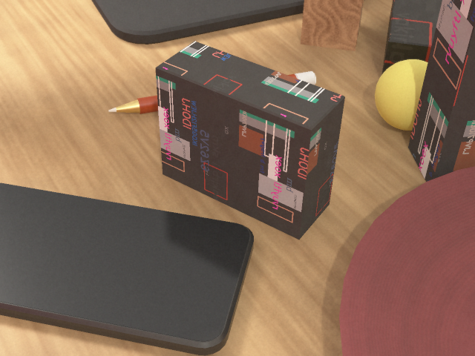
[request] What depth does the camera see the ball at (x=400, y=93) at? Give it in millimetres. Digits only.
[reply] 367
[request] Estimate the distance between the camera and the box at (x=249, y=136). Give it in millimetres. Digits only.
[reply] 305
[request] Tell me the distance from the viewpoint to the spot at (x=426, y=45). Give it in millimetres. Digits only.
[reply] 409
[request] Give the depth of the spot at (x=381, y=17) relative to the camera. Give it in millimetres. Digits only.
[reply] 496
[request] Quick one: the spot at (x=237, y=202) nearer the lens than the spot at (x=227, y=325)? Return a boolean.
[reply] False
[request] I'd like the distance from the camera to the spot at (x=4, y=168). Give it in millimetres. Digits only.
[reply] 360
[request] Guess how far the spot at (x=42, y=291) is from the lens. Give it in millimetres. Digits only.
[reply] 288
